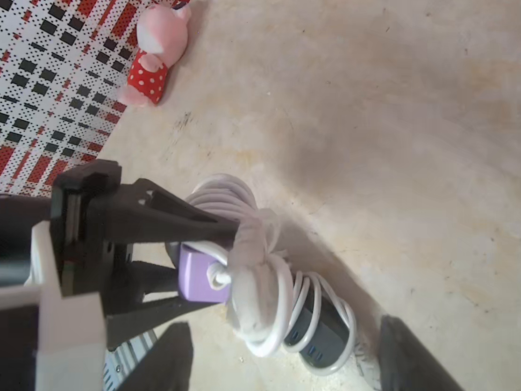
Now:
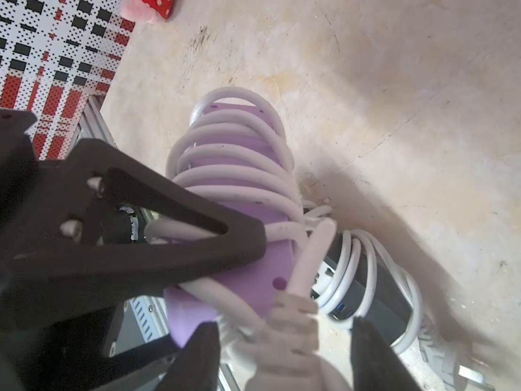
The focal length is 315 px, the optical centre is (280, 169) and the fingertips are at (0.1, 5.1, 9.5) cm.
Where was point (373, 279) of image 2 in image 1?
[318, 306]
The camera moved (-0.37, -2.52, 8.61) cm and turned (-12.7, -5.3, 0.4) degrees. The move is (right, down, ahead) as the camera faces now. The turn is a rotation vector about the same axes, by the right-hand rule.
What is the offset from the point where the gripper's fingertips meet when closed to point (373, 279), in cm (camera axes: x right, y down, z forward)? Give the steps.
Same point in image 1: (318, 306)
Lens distortion: small, but non-square pixels can throw off triangulation
Depth ~ 24.9 cm
Right of the camera ~ 7.4 cm
Down from the camera ~ 8.1 cm
From the fingertips = (right, down, depth) - fingertips = (7.4, 8.1, 24.9) - (0.1, 5.1, 9.5) = (7.3, 3.0, 15.4) cm
Between the fingers? no
